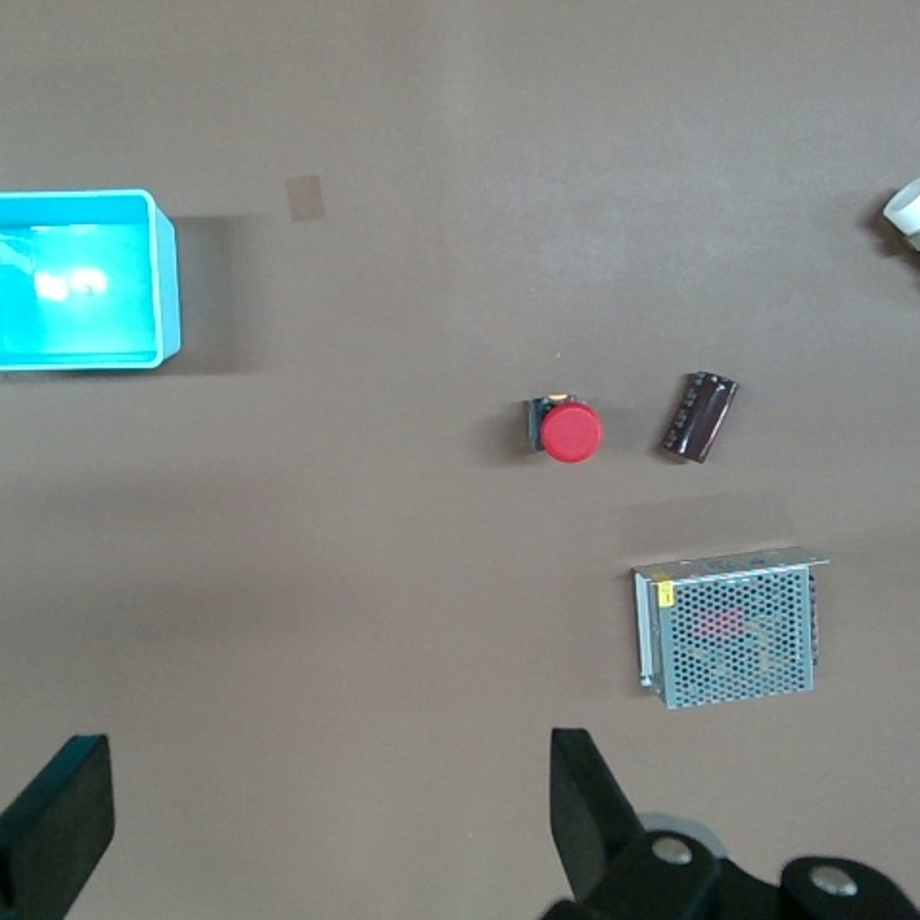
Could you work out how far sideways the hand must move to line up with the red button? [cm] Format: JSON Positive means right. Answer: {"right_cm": 13.2}
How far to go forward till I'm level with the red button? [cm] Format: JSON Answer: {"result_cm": 31.6}
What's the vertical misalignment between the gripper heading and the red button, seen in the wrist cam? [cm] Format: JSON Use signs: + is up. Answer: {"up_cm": 6.4}
